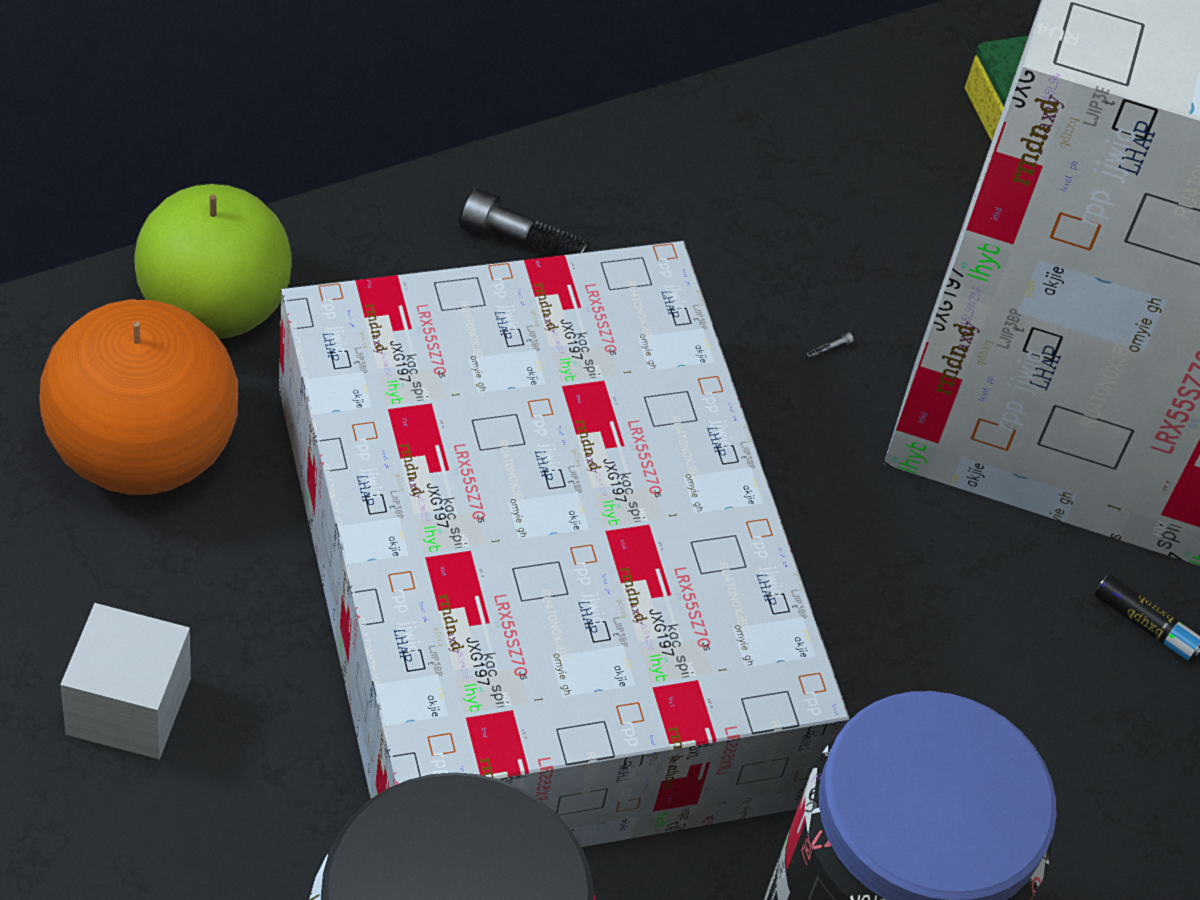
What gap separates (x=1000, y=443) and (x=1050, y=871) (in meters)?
0.169

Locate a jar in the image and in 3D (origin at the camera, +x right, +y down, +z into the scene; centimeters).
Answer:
(921, 808), at (10.1, 11.3, 81.4)

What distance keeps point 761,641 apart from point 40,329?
0.325 m

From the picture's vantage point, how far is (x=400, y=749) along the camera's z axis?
33.82 inches

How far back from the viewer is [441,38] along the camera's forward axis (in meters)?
1.454

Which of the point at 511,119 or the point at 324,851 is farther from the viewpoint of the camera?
the point at 511,119

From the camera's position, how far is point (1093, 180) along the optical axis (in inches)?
34.65

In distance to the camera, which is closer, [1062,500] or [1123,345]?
[1123,345]

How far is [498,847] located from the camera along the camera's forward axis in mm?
743

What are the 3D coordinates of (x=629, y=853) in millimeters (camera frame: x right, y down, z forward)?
(10, 143, 918)

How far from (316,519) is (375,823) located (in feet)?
0.774

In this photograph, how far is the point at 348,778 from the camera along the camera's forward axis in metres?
0.923

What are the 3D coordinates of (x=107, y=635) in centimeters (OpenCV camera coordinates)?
(-17.3, 6.5, 90.5)

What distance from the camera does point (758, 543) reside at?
0.925 m

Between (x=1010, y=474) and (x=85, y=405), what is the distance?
1.171ft

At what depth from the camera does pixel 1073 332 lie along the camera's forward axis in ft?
3.086

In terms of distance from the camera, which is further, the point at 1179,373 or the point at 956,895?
the point at 1179,373

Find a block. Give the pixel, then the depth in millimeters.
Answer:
(126, 680), 896 millimeters

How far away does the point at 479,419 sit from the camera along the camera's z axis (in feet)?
3.093
